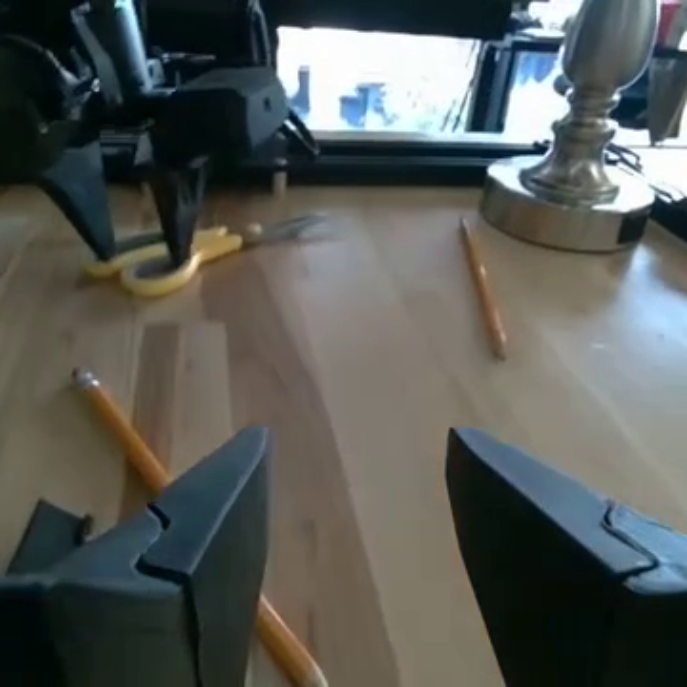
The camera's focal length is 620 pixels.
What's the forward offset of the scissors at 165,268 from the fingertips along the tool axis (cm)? 27.0
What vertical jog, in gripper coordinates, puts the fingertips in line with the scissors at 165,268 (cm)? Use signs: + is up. -3.3
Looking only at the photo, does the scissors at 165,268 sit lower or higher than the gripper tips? Higher
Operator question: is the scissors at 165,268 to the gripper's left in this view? Yes
